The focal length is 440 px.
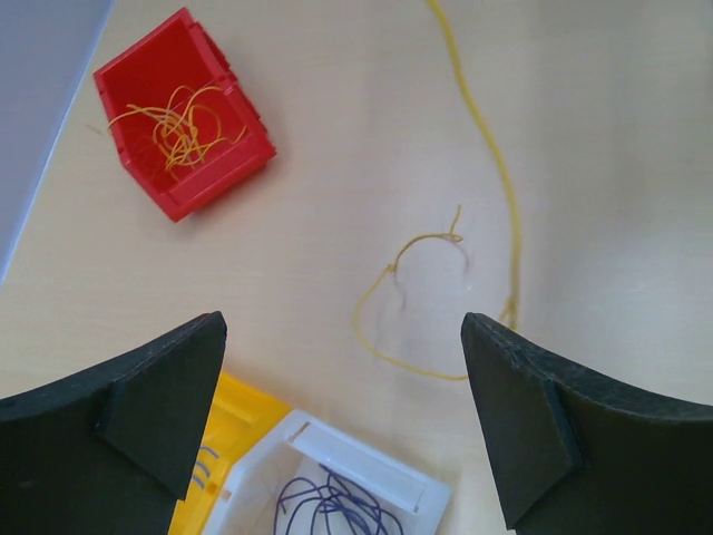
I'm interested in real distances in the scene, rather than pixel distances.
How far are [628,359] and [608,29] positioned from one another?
0.929 ft

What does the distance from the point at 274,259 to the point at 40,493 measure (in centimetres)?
33.4

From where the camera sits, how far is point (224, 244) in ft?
1.37

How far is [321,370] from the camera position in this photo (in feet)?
1.14

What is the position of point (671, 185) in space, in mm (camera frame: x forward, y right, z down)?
(316, 228, -65)

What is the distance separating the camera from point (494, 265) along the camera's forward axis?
335mm

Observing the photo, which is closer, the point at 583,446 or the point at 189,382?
the point at 583,446

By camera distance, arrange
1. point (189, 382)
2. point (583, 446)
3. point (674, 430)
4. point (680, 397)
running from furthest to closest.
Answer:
point (680, 397)
point (189, 382)
point (583, 446)
point (674, 430)

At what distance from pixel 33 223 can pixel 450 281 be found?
0.49 meters

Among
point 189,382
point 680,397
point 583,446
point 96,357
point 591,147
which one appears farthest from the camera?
point 96,357

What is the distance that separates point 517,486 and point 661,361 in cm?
24.0

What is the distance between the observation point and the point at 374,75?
16.99 inches

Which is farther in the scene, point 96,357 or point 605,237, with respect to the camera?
point 96,357

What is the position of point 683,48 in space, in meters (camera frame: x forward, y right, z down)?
(0.347, 0.260, -0.181)

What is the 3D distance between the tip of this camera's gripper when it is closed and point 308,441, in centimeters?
17.3

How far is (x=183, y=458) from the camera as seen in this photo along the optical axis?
0.12 meters

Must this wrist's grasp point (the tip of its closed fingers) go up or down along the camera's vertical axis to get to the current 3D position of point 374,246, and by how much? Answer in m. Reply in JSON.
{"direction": "up", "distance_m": 0.039}

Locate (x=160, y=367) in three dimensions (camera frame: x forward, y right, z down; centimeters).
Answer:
(10.4, -4.8, 2.2)

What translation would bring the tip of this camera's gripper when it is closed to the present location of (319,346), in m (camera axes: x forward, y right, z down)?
(0.205, -0.027, 0.042)

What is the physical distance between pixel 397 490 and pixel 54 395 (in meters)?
0.23

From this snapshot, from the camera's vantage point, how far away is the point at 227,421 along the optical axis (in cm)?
35.4

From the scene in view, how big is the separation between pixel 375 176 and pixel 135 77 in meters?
0.28

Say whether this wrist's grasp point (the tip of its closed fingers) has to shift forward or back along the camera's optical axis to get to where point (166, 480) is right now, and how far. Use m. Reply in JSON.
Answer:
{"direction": "back", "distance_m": 0.043}

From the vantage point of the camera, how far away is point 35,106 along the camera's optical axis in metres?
0.54

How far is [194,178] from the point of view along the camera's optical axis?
401 millimetres

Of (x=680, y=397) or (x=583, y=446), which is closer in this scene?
(x=583, y=446)

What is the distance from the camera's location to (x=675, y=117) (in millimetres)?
331
